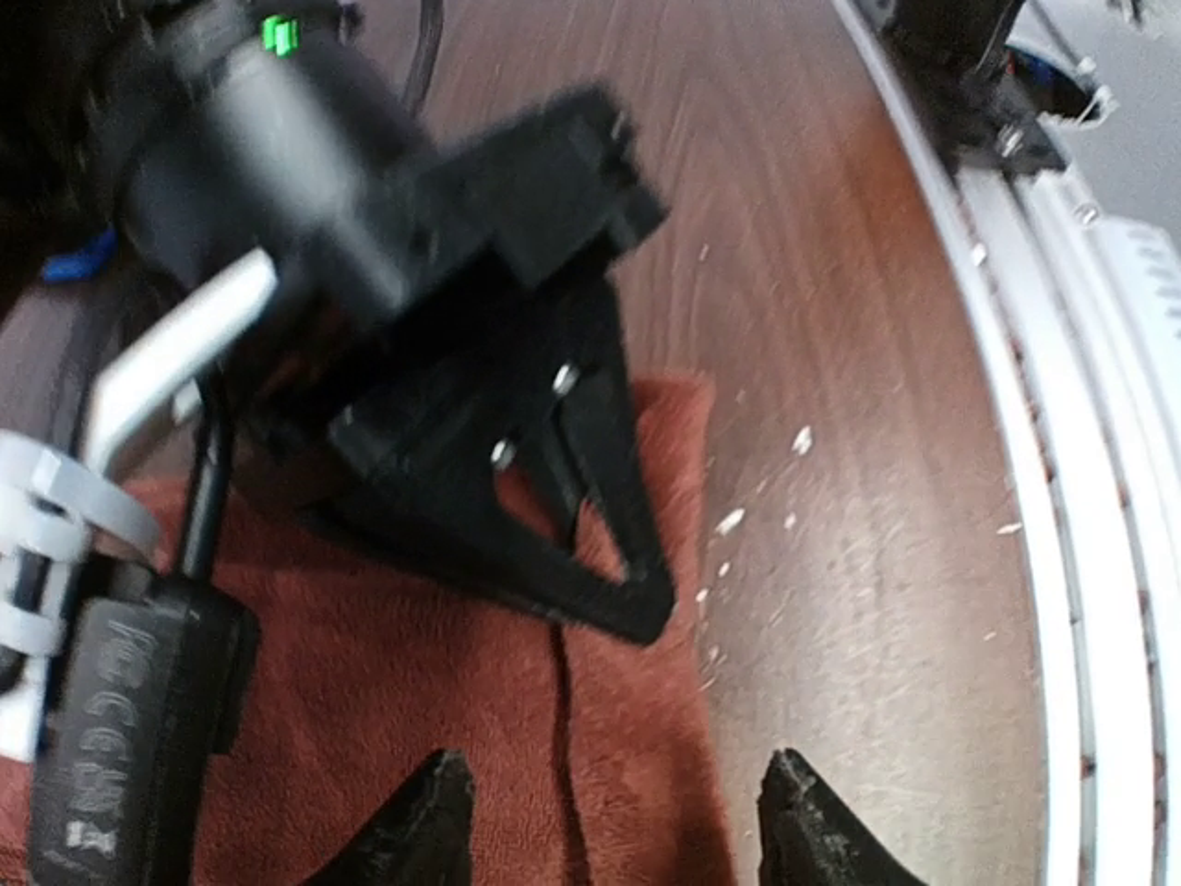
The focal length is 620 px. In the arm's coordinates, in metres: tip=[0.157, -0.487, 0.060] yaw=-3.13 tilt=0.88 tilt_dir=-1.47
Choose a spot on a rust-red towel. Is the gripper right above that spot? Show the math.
Rust-red towel: pixel (388, 669)
Spot straight below the gripper: (635, 770)
Gap right in the picture: about -0.064 m
Gap up in the picture: about 0.024 m
Picture right, in the arm's axes = (cos(yaw), sin(yaw)) = (cos(-3.13), sin(-3.13)) = (-1.000, -0.012)
Picture up, in the arm's axes = (-sin(yaw), cos(yaw)) = (0.012, -1.000)
Move = gap right * picture right + gap up * picture up = -0.064 * (-1.000, -0.012) + 0.024 * (0.012, -1.000) = (0.064, -0.023) m
New position = tip + move = (0.157, -0.487) + (0.064, -0.023) = (0.221, -0.510) m
Distance to move = sqrt(0.064^2 + (-0.023)^2) = 0.068 m
Lined up (within 0.02 m)? 0.068 >= 0.02, so no
